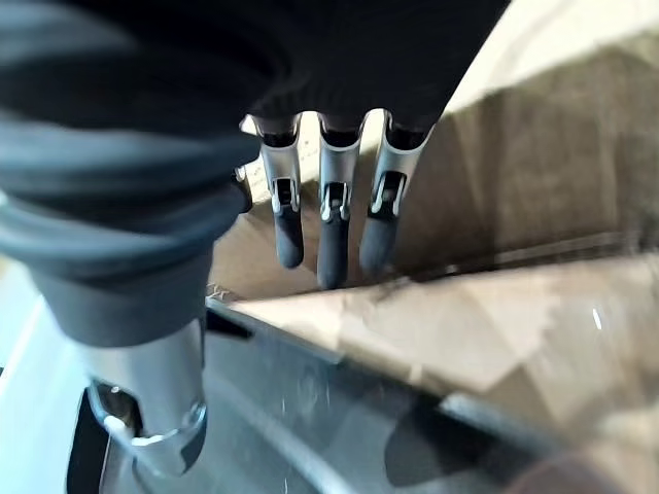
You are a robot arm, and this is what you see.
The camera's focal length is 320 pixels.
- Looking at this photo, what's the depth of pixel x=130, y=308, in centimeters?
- I'd say 5.7 centimeters.
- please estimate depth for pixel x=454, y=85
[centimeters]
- The camera is 8.1 centimeters from pixel x=454, y=85.
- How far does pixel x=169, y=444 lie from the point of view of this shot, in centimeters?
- Depth: 7.8 centimeters.
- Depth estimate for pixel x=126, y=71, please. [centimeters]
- Depth: 4.1 centimeters.
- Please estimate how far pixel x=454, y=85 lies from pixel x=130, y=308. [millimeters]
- Just about 88 millimeters.
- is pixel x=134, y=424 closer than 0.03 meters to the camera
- No
